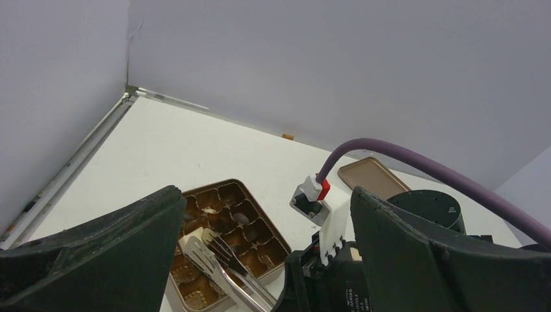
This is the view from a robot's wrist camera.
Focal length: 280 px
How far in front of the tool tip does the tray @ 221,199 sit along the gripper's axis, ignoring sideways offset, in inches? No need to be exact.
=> 7 inches
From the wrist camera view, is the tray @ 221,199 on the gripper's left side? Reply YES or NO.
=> YES
